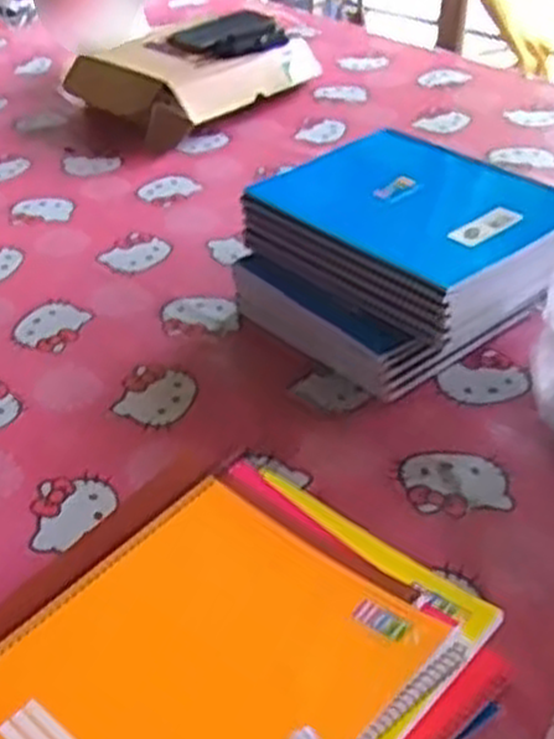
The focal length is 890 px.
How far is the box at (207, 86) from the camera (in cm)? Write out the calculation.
Edge pixels: (93, 109), (306, 40)
Real span ≈ 33.0 cm
Apparent span = √((306 - 93)² + (109 - 40)²) = 224 px
Distance from the camera = focal length · real span / apparent span = 890 · 33.0 / 224 = 131.1 cm
